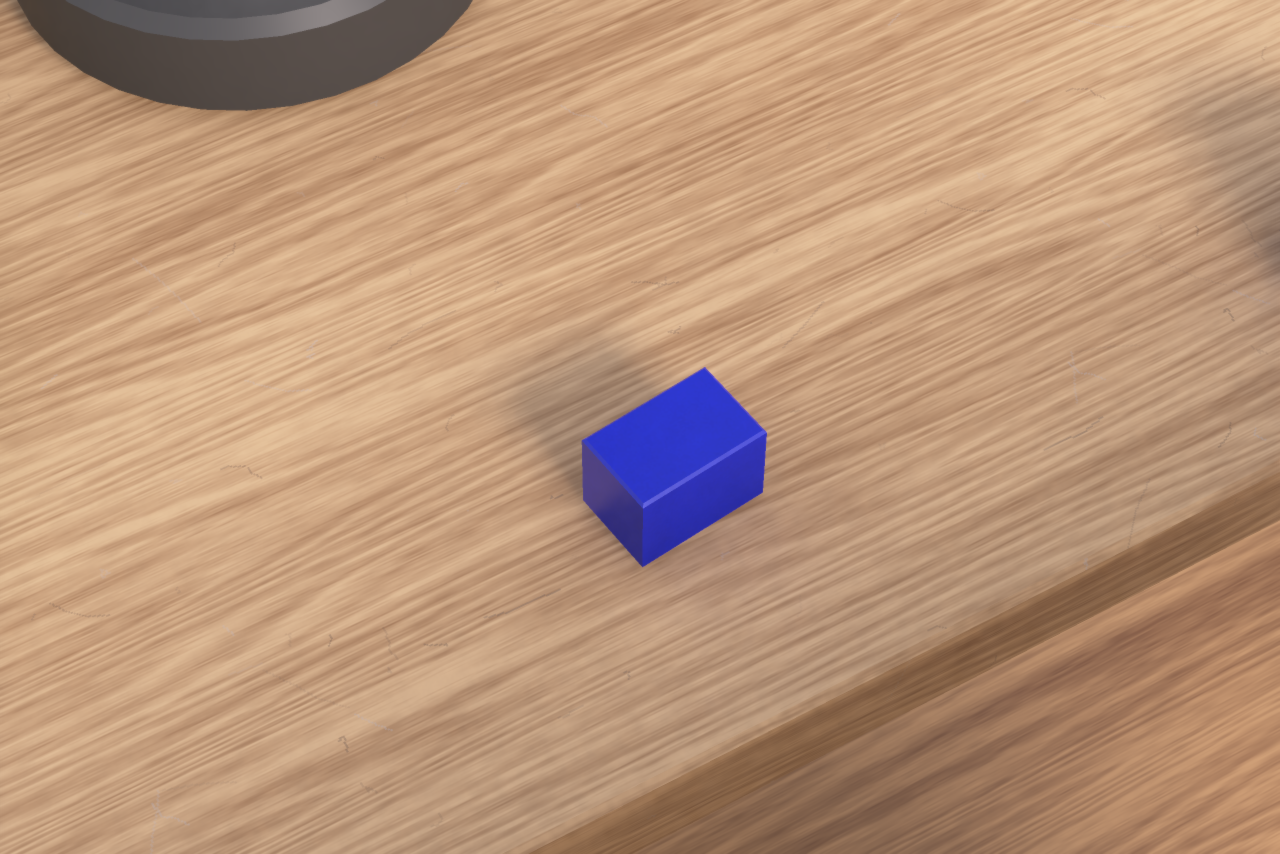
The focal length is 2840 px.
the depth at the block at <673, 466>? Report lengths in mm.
The photo places the block at <673, 466> at a depth of 665 millimetres.
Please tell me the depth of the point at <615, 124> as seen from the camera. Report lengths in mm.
In this image, the depth of the point at <615, 124> is roughly 763 millimetres.
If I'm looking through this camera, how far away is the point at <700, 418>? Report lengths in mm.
The point at <700, 418> lies at roughly 673 millimetres from the camera.
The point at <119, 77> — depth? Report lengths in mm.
The photo places the point at <119, 77> at a depth of 760 millimetres.
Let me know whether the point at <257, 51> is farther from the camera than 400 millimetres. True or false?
True.
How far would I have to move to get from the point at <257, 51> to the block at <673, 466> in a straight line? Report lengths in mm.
The distance from the point at <257, 51> to the block at <673, 466> is 171 millimetres.
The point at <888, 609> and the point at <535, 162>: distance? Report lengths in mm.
The distance separating the point at <888, 609> and the point at <535, 162> is roughly 165 millimetres.
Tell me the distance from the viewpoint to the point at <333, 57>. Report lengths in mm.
Looking through the camera, the point at <333, 57> is about 752 millimetres away.
